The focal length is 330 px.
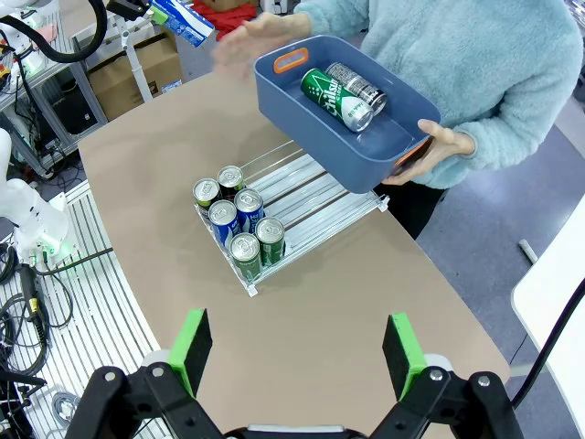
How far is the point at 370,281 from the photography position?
683mm

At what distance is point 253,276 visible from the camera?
639mm

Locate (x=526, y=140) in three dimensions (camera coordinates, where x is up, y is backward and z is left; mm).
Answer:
(161, -480, -434)

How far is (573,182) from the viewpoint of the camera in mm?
1992

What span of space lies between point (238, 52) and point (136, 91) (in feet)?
5.225

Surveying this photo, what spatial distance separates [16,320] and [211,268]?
0.686 meters

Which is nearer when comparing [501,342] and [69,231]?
[69,231]

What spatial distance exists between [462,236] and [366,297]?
54.63 inches

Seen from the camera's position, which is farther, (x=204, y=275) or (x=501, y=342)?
(x=501, y=342)

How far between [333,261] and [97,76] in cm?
194.4

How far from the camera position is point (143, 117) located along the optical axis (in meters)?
0.867

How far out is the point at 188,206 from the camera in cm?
74.6

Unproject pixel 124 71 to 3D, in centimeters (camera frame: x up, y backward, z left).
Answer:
(96.4, -169.3, 103.1)

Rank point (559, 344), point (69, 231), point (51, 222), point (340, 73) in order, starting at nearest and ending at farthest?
point (340, 73)
point (559, 344)
point (51, 222)
point (69, 231)

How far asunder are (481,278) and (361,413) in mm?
1446

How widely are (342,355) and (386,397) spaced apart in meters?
0.129

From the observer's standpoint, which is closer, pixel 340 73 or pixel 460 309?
pixel 340 73

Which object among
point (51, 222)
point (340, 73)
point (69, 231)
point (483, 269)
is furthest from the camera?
point (483, 269)

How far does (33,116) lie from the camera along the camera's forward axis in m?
1.664

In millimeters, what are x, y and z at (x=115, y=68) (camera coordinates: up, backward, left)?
(1015, -1709, 1118)

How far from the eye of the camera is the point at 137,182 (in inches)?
30.39

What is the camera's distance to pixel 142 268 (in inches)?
26.68

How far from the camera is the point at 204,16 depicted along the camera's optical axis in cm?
249.1
